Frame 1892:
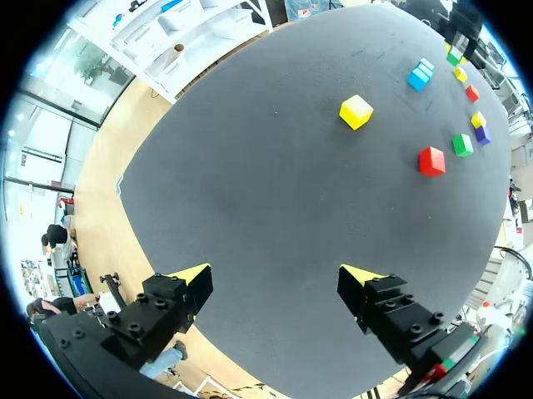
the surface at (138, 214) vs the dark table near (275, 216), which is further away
The surface at (138, 214) is more distant.
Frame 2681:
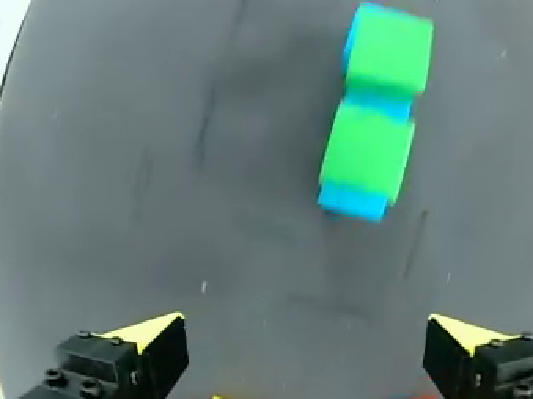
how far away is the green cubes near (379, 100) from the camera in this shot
12.0 centimetres, roughly.
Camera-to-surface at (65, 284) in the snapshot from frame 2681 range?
Around 21.3 centimetres.
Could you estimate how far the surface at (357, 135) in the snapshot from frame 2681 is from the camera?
The camera is 11.4 centimetres from the surface at (357, 135) in the snapshot from frame 2681.
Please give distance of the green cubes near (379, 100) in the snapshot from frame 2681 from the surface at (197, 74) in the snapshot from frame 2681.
Roughly 11.3 centimetres.
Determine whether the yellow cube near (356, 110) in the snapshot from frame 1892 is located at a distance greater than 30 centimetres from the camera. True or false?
False
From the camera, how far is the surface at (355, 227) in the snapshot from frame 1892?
Estimated at 19.0 centimetres.
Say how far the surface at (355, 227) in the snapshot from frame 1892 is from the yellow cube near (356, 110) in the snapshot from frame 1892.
The distance is about 14.2 centimetres.
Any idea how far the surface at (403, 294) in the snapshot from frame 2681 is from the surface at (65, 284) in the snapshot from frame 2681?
Close to 23.5 centimetres.
